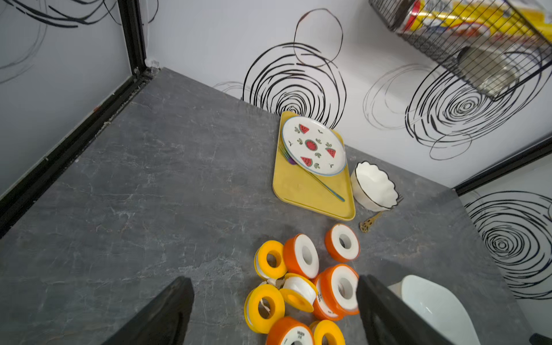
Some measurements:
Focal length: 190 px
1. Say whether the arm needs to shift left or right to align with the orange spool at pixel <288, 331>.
Right
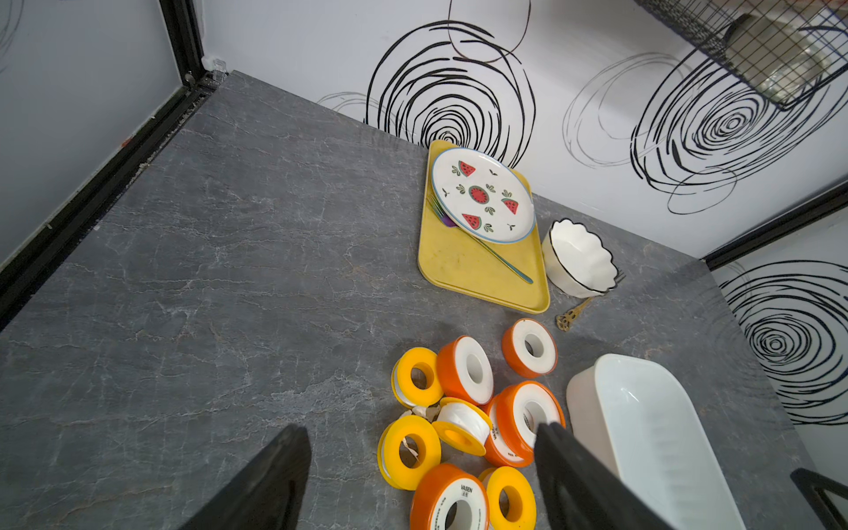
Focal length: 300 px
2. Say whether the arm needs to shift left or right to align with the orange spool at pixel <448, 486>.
Right
